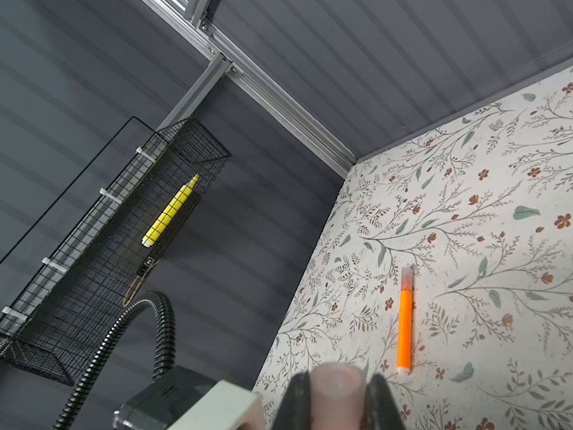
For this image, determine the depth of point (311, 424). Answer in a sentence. I'd say 75 mm.
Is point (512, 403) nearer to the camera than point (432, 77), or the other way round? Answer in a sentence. Point (512, 403) is closer.
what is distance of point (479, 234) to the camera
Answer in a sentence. Point (479, 234) sits about 401 mm away.
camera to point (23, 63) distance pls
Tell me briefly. Roughly 643 mm from the viewpoint.
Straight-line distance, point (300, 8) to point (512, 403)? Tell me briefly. Approximately 626 mm.
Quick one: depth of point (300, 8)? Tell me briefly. 619 mm, roughly.
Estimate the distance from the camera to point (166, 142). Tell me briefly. Maybe 701 mm.
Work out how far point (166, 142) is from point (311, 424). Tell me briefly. Approximately 687 mm.
